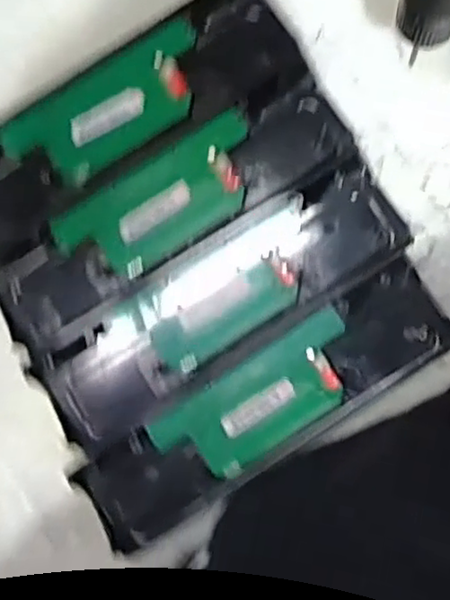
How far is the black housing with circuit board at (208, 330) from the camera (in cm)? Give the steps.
Edges: (61, 411), (382, 195)
Actual size ≈ 24.4 cm
Size in pixels = sqrt((382 - 61)^2 + (411 - 195)^2) = 387 px
Focal length ≈ 670 px
Depth = focal length * actual size / size in pixels = 670 * 24.4 / 387 = 42.2 cm
